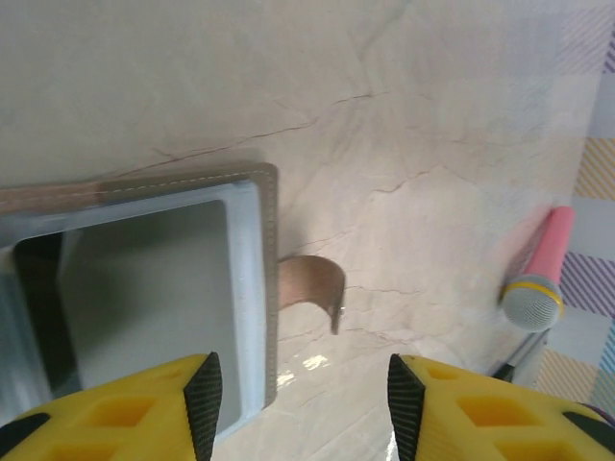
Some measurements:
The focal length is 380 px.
What depth would a depth sensor at the camera report for the pink toy microphone located at [538, 274]?
Answer:
0.372 m from the camera.
What depth would a depth sensor at the camera report for pixel [70, 360]?
Answer:
0.093 m from the camera.
What depth would a depth sensor at the camera report for pixel [586, 190]?
Answer:
0.562 m from the camera.
What depth would a depth sensor at the camera report for pixel [310, 403]?
Answer:
0.191 m from the camera.
What depth would a depth sensor at the camera report for pixel [33, 232]?
Answer:
0.082 m from the camera.
What depth would a depth sensor at the camera report for pixel [554, 35]?
Answer:
0.319 m from the camera.
